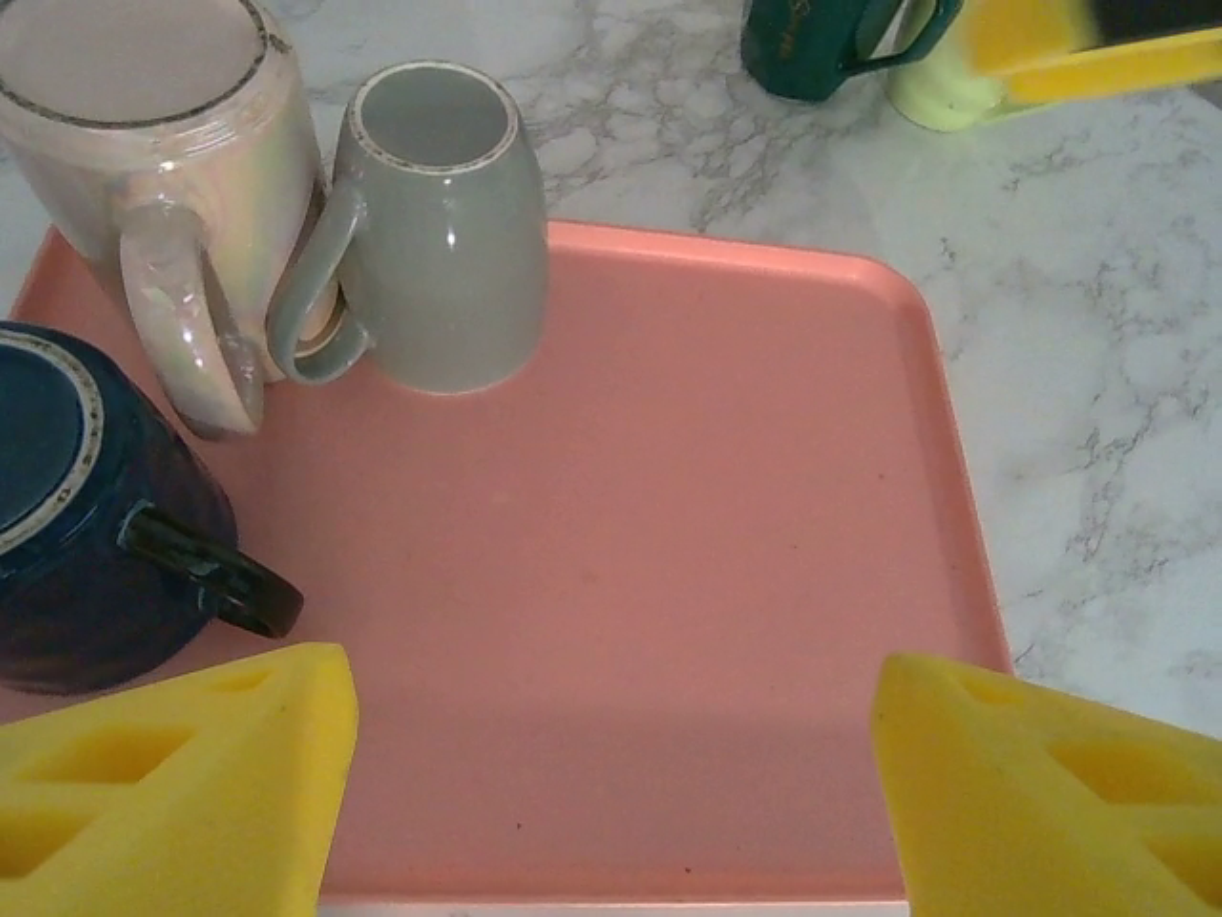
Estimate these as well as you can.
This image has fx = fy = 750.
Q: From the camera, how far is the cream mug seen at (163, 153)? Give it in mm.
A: 198 millimetres
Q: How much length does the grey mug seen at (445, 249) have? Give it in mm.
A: 116 millimetres
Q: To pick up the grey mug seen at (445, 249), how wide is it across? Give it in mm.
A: 75 millimetres
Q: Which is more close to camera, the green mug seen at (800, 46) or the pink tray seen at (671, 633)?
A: the pink tray
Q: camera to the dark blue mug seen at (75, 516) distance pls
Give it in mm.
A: 180 millimetres
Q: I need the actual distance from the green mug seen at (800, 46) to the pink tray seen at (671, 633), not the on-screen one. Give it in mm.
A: 312 millimetres
